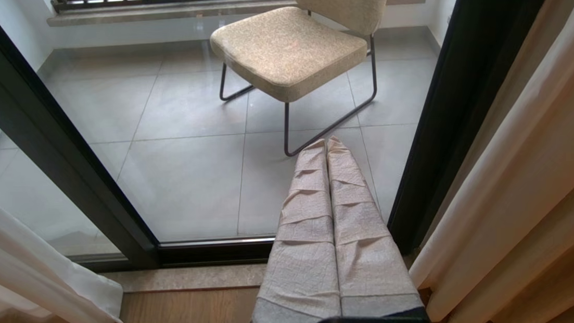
### What's the depth to point (120, 270)?
The picture puts point (120, 270) at a depth of 118.1 cm.

### Roughly how far is point (181, 262) from point (410, 249) in the actual scene?
The distance of point (181, 262) from point (410, 249) is about 76.8 cm.

### how far away is point (410, 249) from the camera in this shot
Measured from the camera, point (410, 249) is 103.6 cm away.

### please estimate depth for point (169, 294)
Point (169, 294) appears at a camera distance of 111.9 cm.

